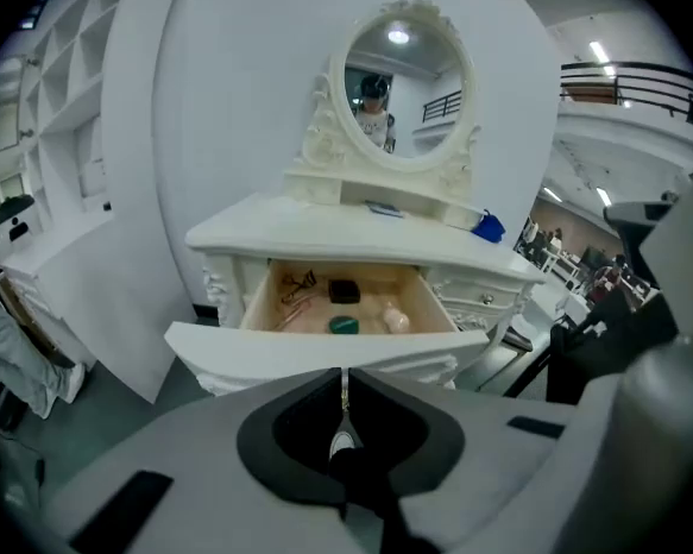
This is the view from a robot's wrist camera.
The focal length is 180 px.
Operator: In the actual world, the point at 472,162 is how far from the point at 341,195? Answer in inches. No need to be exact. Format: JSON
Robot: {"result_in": 22}
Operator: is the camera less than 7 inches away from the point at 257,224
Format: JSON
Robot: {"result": false}
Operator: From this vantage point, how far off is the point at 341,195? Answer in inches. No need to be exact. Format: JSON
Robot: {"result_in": 23}
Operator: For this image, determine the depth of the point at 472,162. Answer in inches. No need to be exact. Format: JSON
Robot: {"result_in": 23}
